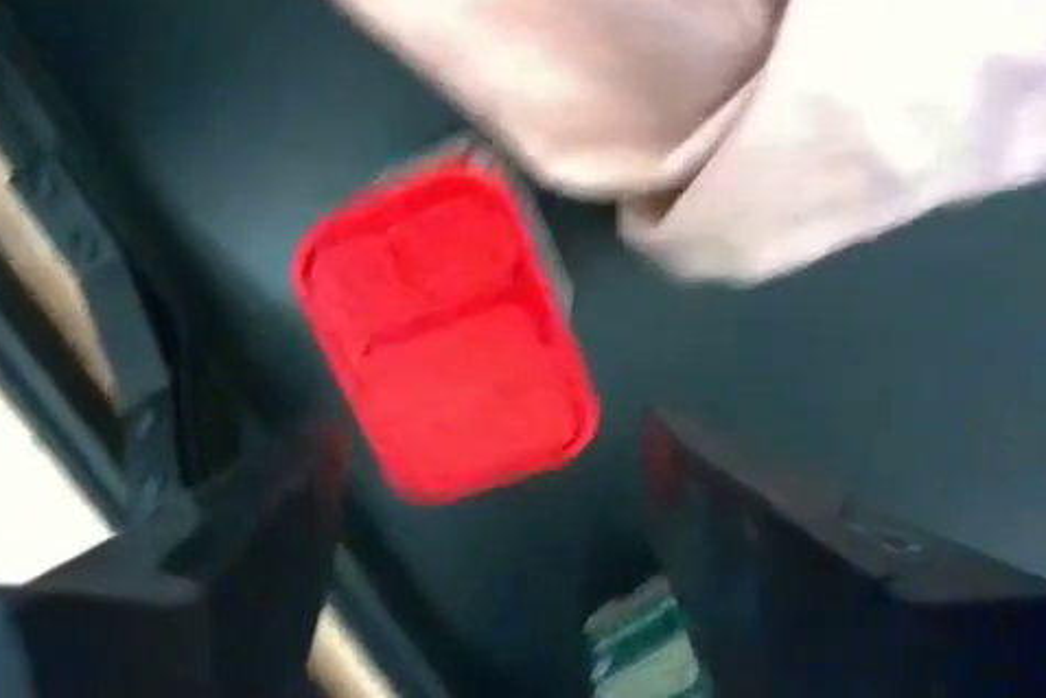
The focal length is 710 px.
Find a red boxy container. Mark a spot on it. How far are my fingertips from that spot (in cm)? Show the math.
Where the fingertips would meet: pixel (494, 434), depth ~ 11.0 cm
Red boxy container: pixel (425, 285), depth ~ 14.3 cm
Forward = object depth - fingertip depth = 14.3 - 11.0 = 3.3 cm
Right of the fingertips ~ -1.1 cm
Down from the fingertips ~ -2.4 cm
Total distance = sqrt(forward**2 + right**2 + down**2) = sqrt(3.3**2 + (-1.1)**2 + (-2.4)**2) = 4.2 cm
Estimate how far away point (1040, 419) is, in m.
0.221
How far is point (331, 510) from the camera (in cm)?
9.7
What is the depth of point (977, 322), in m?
0.213
